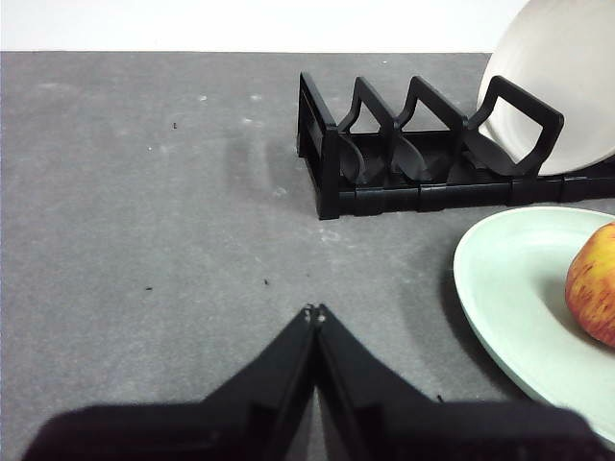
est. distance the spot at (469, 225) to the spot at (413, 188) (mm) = 53
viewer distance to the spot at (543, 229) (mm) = 324
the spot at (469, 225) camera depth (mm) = 350
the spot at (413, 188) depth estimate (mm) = 352
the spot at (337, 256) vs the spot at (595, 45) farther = spot at (595, 45)
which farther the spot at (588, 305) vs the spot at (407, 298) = spot at (407, 298)
